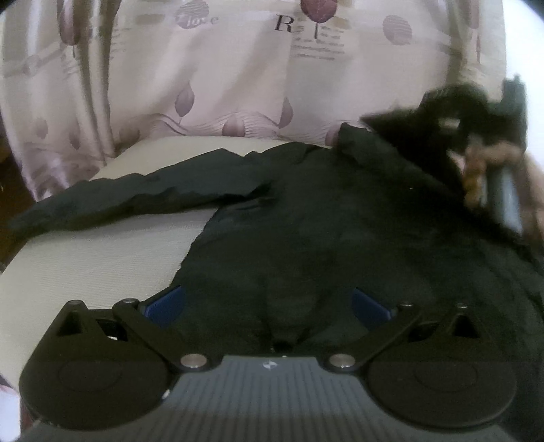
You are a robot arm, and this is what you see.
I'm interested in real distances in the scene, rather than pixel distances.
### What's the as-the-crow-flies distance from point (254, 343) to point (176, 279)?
86 mm

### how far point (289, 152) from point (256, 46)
270 mm

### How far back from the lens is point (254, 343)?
171 mm

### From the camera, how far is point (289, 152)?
436 mm

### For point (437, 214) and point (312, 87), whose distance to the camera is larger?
point (312, 87)

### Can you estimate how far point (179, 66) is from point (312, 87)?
305 mm

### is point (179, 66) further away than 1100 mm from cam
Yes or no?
no

